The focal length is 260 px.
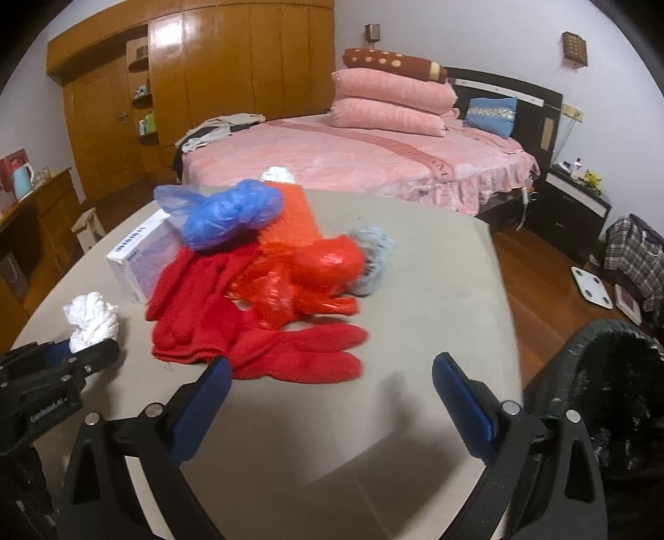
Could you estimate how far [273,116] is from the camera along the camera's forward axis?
102.73 inches

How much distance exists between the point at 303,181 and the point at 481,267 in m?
0.435

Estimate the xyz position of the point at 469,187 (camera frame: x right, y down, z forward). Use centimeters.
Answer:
(51.5, -36.2, 81.0)

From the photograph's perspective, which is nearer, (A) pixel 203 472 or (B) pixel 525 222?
(A) pixel 203 472

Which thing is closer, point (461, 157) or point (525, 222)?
point (461, 157)

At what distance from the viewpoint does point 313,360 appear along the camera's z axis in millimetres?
150

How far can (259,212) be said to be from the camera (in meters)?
0.192

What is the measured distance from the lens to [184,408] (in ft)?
0.219

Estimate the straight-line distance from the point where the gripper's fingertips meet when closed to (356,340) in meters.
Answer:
0.035

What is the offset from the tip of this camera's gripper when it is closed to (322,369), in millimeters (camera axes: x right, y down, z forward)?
(-7, 15, 19)

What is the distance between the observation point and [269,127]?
131.4cm

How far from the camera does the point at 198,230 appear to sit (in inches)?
7.10

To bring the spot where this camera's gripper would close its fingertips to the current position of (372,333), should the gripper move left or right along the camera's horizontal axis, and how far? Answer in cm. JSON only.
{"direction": "right", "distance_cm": 2.7}

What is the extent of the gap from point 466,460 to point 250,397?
13.3 cm

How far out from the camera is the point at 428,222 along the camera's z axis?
11.48 inches

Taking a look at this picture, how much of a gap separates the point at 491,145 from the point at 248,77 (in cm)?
265.4

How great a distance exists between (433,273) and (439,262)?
0.068 feet

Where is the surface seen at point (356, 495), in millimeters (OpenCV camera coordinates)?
(12, 106, 95)

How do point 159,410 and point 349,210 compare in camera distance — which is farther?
point 349,210

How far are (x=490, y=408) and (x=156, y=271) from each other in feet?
0.854

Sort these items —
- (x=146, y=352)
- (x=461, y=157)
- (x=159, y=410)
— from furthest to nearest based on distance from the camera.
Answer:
(x=461, y=157), (x=146, y=352), (x=159, y=410)

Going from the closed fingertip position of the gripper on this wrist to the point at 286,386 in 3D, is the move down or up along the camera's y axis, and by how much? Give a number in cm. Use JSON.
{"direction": "down", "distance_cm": 2.6}

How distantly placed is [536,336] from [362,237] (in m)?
0.958

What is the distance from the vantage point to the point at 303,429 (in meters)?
0.124

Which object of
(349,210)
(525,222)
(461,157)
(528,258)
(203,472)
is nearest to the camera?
(203,472)

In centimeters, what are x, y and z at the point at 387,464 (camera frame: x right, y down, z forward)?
(2.9, 9.5, 10.7)

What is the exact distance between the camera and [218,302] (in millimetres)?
169
